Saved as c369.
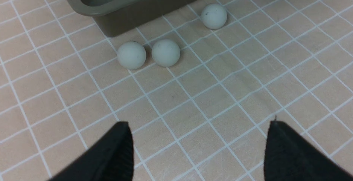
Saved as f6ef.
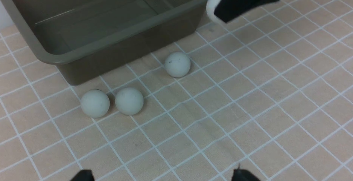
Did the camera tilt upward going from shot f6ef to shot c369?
no
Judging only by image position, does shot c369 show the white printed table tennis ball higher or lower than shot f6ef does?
higher
